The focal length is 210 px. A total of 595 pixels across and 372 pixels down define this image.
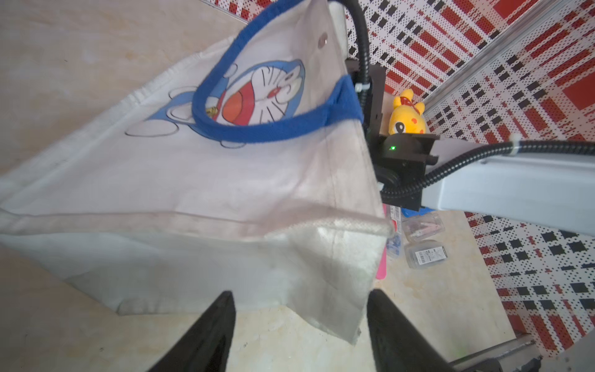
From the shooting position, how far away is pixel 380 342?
79mm

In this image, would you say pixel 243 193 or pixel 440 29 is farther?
pixel 440 29

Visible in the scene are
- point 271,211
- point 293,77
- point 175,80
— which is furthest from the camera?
point 175,80

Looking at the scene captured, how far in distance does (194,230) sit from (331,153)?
0.09 meters

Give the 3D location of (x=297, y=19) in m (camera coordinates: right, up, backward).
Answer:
(-0.002, 0.178, -0.241)

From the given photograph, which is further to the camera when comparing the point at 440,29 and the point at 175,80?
the point at 440,29

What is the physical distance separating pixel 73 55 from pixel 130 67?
6.6cm

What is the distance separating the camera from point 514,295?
571 mm

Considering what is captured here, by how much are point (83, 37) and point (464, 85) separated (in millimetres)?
1040

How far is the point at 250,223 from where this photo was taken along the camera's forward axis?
0.12 metres

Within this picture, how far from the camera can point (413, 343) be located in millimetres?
62

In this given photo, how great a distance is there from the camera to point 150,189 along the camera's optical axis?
0.14 m

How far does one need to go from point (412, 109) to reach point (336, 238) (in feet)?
2.01

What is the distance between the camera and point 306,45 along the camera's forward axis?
7.92 inches

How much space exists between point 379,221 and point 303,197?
0.04 meters

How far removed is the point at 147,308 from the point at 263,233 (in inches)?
7.76

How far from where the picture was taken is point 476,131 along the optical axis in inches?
27.78

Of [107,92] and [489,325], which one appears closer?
[107,92]

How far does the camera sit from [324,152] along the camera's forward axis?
12.6 cm

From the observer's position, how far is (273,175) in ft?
0.45

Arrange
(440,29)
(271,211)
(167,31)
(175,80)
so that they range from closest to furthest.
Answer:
(271,211), (175,80), (167,31), (440,29)

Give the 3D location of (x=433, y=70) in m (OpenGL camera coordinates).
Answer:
(0.481, 0.380, -0.749)

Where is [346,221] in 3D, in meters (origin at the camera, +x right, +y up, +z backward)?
(0.021, -0.016, -0.093)
